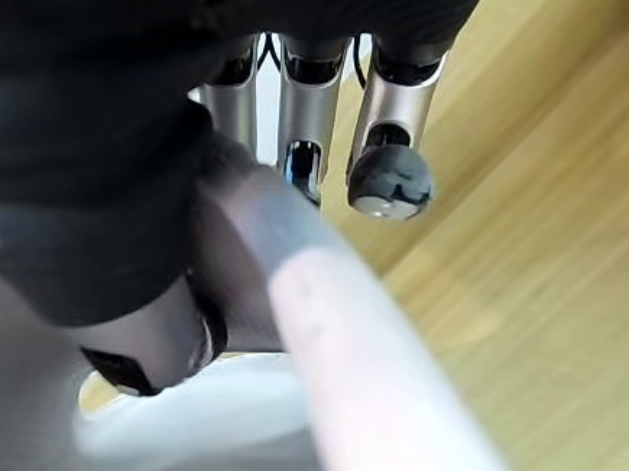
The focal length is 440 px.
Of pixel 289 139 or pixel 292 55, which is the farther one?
pixel 289 139

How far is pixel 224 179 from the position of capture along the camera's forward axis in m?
0.070

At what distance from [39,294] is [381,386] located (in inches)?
1.87

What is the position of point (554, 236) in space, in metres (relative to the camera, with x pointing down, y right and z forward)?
(0.000, 0.070, 0.138)

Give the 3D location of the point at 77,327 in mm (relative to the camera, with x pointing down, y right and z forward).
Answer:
(14, -37, 66)

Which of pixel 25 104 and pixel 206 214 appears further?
pixel 206 214

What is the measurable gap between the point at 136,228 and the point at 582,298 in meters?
0.111

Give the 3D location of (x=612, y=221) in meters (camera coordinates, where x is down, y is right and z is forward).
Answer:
(-0.004, 0.078, 0.125)

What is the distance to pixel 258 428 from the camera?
0.082 m

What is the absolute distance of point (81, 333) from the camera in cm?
6.9

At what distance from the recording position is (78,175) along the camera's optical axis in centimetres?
4.9

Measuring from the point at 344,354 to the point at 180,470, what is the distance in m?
0.048

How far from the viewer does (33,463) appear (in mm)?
73

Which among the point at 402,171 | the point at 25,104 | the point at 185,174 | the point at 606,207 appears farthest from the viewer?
the point at 606,207

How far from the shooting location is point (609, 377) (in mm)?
104

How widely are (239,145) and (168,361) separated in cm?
4.1

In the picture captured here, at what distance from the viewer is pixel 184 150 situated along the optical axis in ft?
0.201

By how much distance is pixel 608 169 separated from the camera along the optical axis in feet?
0.446

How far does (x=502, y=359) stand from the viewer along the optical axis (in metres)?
0.128

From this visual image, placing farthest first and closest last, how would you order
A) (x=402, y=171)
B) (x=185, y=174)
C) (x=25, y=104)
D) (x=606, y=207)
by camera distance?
(x=606, y=207) > (x=402, y=171) > (x=185, y=174) > (x=25, y=104)

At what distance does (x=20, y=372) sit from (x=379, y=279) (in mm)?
167

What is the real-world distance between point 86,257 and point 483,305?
0.123 metres

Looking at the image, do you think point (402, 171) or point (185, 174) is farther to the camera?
point (402, 171)
